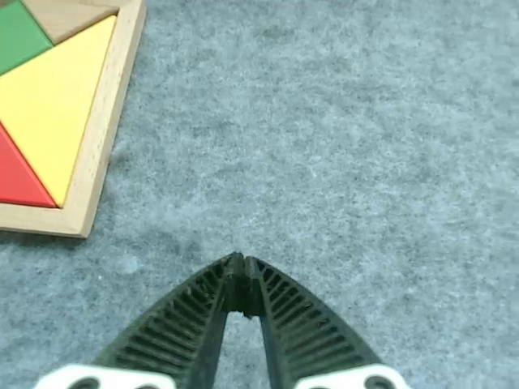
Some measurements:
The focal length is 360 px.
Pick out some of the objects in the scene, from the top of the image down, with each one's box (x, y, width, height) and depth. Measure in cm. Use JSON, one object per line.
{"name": "green puzzle block", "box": [0, 0, 53, 75], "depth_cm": 16.6}
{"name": "wooden puzzle tray", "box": [0, 0, 146, 237], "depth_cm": 16.5}
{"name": "yellow triangle block", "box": [0, 16, 116, 191], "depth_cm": 15.9}
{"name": "red triangle block", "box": [0, 123, 56, 84], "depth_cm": 14.8}

